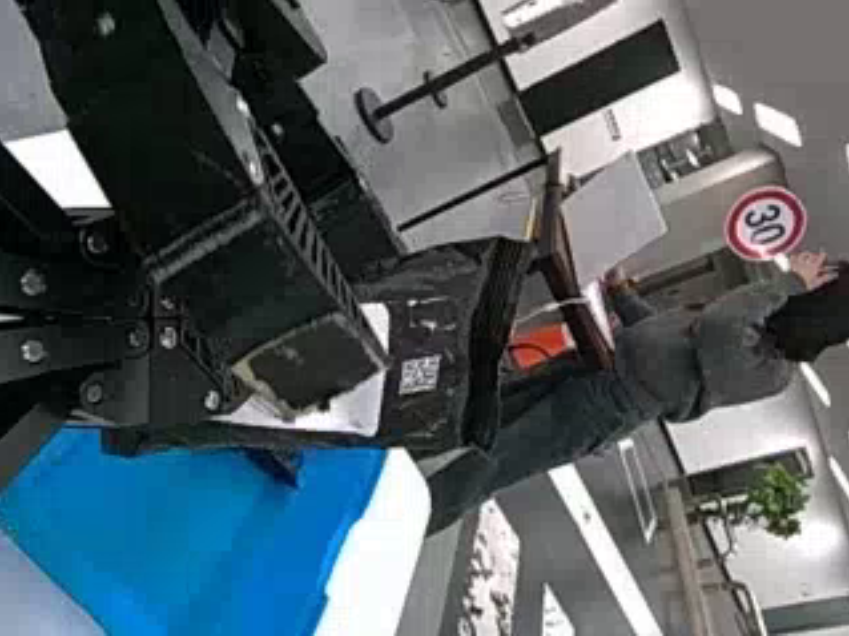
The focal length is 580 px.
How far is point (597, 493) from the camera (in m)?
4.81
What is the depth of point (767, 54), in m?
4.95
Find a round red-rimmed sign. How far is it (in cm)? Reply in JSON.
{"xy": [767, 222], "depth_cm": 343.0}
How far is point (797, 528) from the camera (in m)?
6.79
